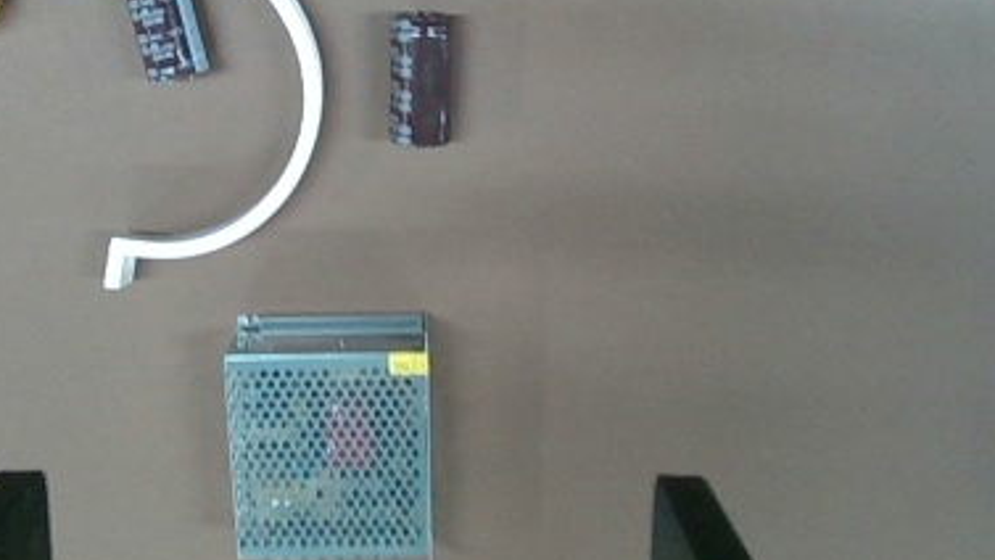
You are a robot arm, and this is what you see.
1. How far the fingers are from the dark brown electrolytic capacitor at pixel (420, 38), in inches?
12.8 inches in a straight line.
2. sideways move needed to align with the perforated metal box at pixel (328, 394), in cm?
It's 3.2 centimeters to the left.
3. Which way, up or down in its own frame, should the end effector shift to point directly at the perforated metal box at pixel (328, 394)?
Shift down.
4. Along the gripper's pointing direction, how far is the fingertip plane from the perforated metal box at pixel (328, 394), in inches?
Roughly 12.8 inches.
